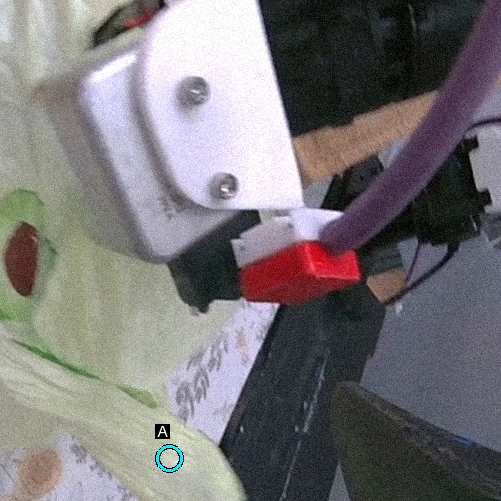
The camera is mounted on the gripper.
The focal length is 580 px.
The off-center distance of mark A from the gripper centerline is 3 millimeters right.
